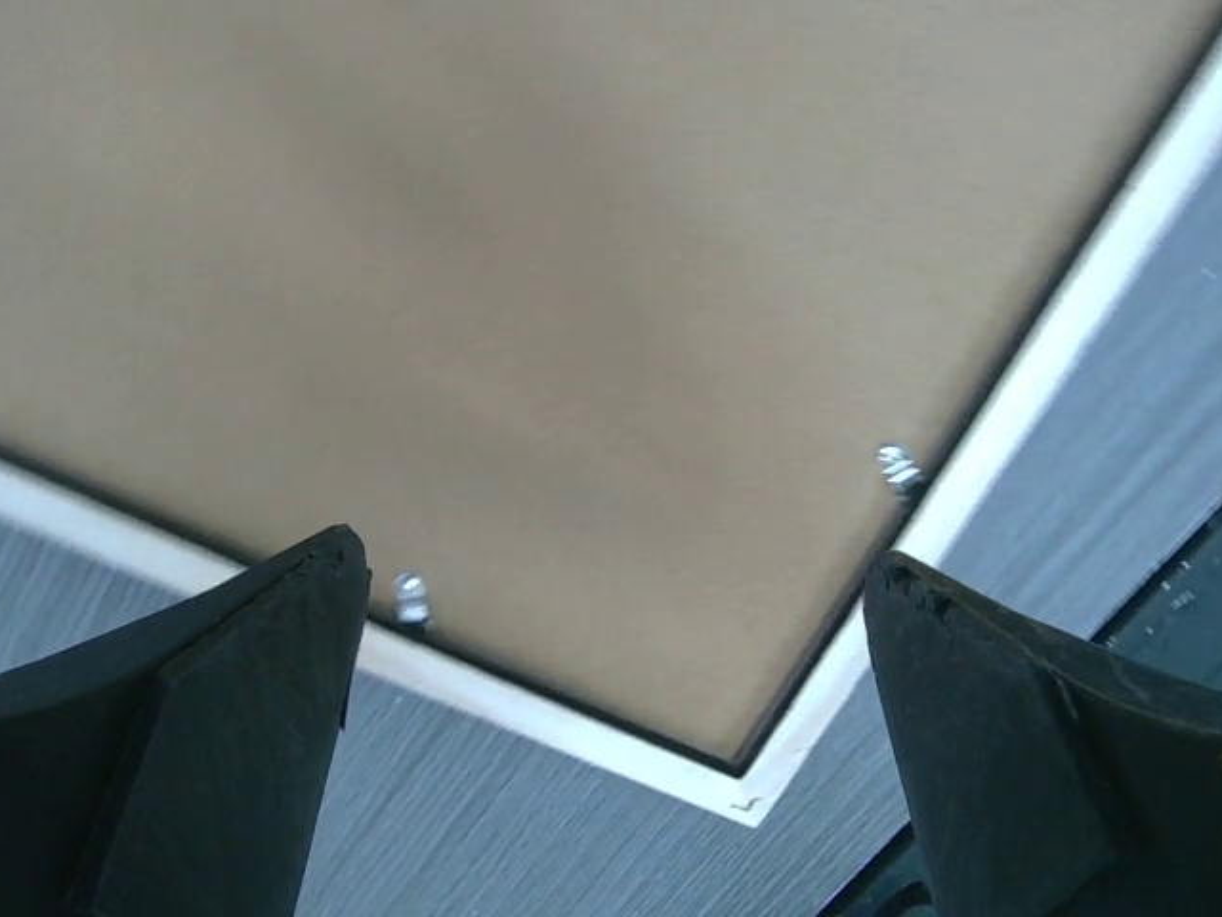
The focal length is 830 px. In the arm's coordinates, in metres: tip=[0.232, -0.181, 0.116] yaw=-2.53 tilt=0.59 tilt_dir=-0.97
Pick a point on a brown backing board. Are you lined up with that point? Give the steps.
Brown backing board: at (508, 285)
Where the gripper would land: (620, 425)
Offset right in the picture: about -0.032 m
Offset up in the picture: about 0.042 m
Picture right, in the arm's axes = (cos(yaw), sin(yaw)) = (cos(-2.53), sin(-2.53)) = (-0.819, -0.574)
Picture up, in the arm's axes = (-sin(yaw), cos(yaw)) = (0.574, -0.819)
Move = offset right * picture right + offset up * picture up = -0.032 * (-0.819, -0.574) + 0.042 * (0.574, -0.819) = (0.050, -0.016) m
Target = tip + move = (0.232, -0.181) + (0.050, -0.016) = (0.282, -0.197) m
Distance to move = sqrt(0.050^2 + (-0.016)^2) = 0.052 m
Lined up (within 0.02 m)? 0.052 >= 0.02, so no
